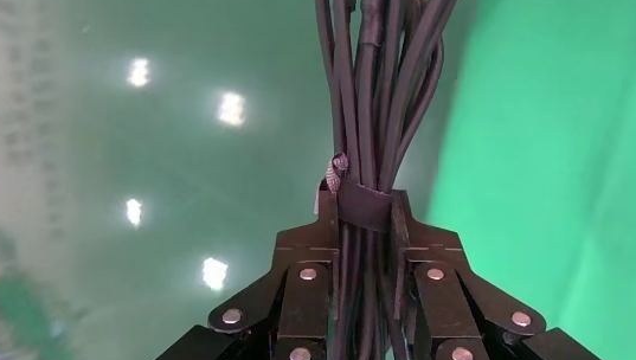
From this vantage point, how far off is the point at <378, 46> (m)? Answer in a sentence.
The range from the camera to the point at <378, 46> is 0.146 metres.
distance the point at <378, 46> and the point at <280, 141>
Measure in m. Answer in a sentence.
The point at <378, 46> and the point at <280, 141> are 0.367 metres apart.
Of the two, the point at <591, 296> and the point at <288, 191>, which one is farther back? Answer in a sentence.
Seen from the camera, of the point at <591, 296> and the point at <288, 191> the further one is the point at <288, 191>.
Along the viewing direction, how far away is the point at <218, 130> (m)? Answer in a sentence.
The camera is separated from the point at <218, 130> by 0.578 metres.
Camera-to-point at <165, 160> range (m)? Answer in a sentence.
The depth of the point at <165, 160> is 0.676 metres.
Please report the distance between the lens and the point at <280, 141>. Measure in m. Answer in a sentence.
Relative to the camera, the point at <280, 141> sits at a depth of 0.508 metres.
